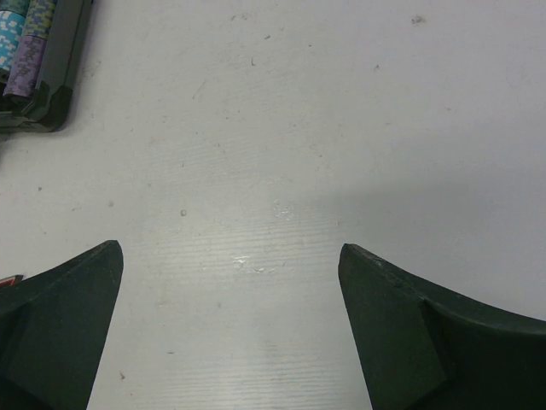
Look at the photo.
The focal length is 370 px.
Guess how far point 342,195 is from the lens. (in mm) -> about 305 mm
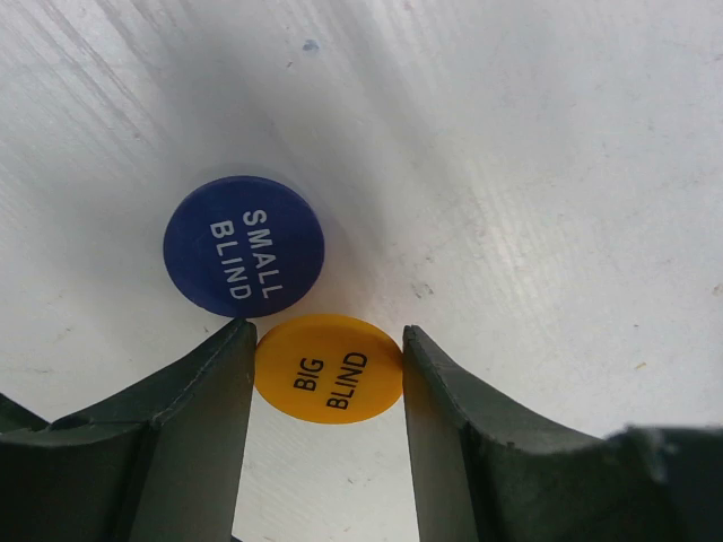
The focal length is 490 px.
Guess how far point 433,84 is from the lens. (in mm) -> about 134 mm
